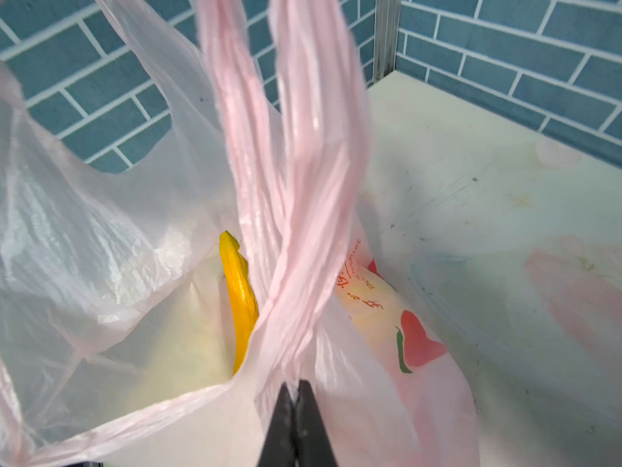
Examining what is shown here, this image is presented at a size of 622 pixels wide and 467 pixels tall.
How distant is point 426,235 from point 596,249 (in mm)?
179

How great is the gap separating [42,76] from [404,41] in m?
0.592

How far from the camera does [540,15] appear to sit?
0.396 metres

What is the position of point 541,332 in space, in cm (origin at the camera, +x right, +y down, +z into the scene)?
(23.9, 9.7, 28.8)

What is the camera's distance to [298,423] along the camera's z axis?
71mm

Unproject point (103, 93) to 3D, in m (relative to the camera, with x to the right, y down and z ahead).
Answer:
(-0.269, -0.169, 0.325)

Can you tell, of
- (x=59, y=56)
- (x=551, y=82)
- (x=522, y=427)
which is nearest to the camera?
(x=522, y=427)

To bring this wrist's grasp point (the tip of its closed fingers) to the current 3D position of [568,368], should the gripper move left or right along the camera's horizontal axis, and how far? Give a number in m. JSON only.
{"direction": "right", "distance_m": 0.258}

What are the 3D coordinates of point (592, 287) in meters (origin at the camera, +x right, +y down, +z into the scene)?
(0.303, 0.055, 0.306)

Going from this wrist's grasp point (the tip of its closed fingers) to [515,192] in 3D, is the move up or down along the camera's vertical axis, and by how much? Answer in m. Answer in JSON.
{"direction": "up", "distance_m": 0.105}

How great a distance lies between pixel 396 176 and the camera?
16.78 inches

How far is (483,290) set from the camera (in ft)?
1.044

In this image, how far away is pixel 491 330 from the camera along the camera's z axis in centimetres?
29.5

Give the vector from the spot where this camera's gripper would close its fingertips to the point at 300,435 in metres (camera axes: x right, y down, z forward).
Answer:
(0.005, -0.004, -0.025)

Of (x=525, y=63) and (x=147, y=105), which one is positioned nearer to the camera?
(x=147, y=105)

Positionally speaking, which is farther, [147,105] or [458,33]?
[458,33]

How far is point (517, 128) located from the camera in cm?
44.0

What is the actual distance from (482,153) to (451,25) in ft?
0.734

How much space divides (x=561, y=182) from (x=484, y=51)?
235 millimetres

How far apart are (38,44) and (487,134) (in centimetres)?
59.7

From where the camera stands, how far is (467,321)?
0.994 feet

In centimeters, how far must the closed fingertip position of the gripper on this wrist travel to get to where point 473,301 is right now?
29.4

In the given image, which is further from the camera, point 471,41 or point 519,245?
point 471,41

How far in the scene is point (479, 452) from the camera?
244 mm

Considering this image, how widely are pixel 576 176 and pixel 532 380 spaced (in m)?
0.273

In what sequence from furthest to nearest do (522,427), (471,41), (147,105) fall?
(471,41) > (147,105) > (522,427)

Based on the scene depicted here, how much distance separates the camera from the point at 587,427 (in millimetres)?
245
